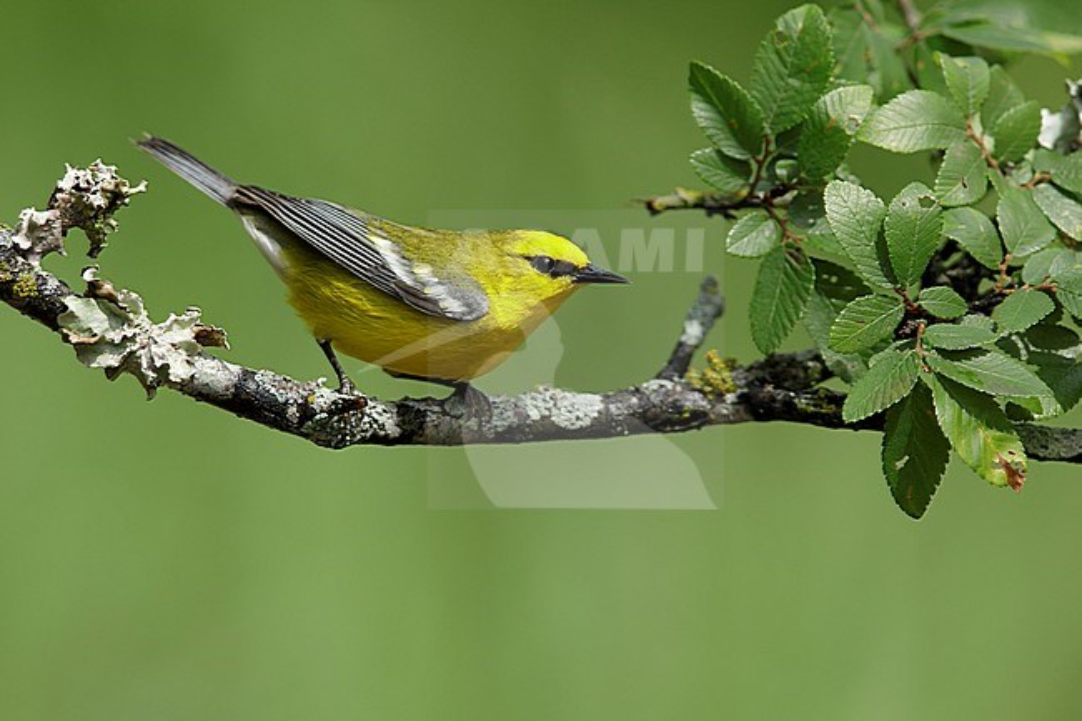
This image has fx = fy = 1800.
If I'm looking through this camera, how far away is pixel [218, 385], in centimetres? 39.2cm
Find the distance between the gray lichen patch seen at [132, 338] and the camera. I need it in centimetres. 38.3cm
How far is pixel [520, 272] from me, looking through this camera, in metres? 0.453m
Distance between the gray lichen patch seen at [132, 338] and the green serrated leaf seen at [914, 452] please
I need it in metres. 0.171m
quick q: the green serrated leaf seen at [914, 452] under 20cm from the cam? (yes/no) no
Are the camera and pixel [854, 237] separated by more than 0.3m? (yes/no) yes
